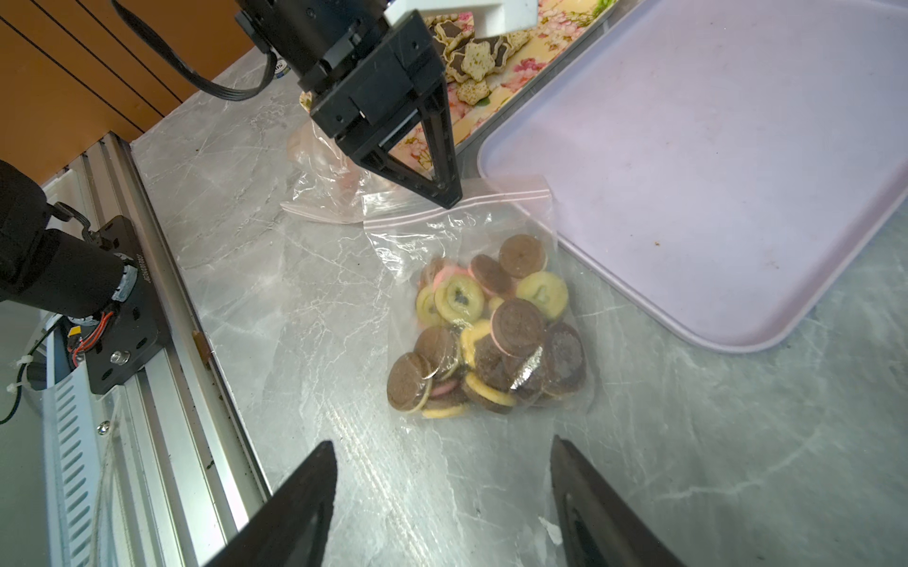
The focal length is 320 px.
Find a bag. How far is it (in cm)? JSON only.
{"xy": [484, 339], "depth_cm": 18.7}
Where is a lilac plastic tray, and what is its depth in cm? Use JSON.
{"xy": [714, 140], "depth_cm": 23.0}
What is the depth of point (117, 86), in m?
0.455
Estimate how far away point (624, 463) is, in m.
0.170
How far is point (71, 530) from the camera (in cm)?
23.2
